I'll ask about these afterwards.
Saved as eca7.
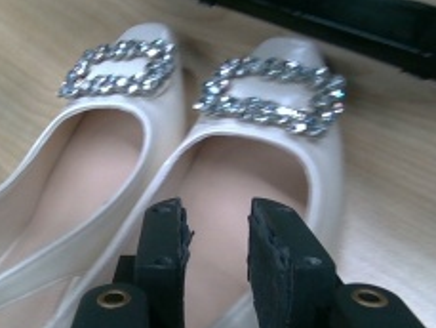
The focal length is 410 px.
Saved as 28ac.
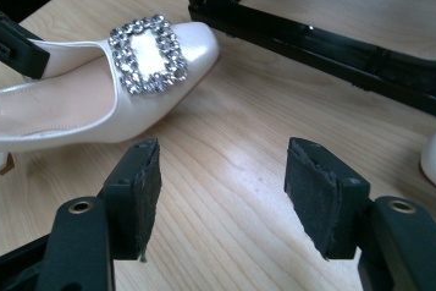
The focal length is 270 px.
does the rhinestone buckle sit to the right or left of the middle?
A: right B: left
B
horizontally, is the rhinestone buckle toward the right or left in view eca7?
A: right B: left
A
